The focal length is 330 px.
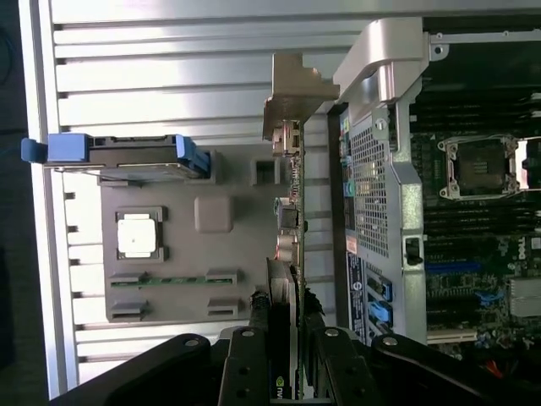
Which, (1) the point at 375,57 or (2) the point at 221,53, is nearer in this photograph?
(1) the point at 375,57

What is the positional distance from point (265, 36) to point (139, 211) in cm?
25.6

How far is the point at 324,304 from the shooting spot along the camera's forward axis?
0.411 m

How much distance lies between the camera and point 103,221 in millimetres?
395

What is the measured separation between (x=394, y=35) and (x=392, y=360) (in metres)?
0.227

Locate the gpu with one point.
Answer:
(292, 211)

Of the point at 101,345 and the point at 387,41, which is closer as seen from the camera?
the point at 387,41

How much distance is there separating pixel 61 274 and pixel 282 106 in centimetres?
39.4

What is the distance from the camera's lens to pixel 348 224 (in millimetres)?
379

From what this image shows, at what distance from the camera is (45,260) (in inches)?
15.73

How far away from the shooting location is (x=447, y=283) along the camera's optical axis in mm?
397

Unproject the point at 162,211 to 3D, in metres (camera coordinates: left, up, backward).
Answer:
(0.125, -0.005, -0.388)

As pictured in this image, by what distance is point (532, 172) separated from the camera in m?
0.397

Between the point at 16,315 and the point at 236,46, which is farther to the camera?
the point at 16,315

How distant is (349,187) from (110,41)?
33.5cm

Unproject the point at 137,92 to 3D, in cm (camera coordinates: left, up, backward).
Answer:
(16.0, 13.8, -40.1)

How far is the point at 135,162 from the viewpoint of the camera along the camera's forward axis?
24.7 centimetres

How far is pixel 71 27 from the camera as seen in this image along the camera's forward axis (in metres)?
0.399
